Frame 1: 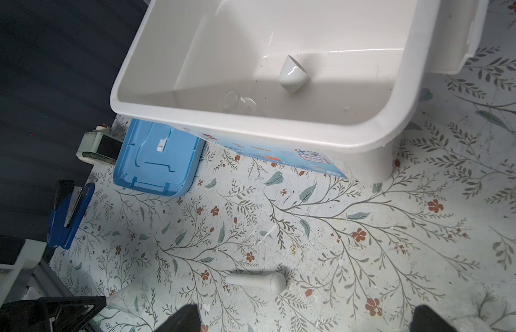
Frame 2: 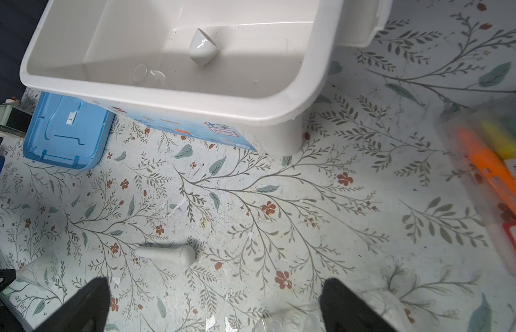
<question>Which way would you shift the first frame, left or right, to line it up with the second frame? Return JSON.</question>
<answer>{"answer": "left"}</answer>
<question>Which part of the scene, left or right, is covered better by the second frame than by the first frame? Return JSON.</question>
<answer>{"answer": "right"}</answer>
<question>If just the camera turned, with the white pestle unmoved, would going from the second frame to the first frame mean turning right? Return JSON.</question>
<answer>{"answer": "no"}</answer>
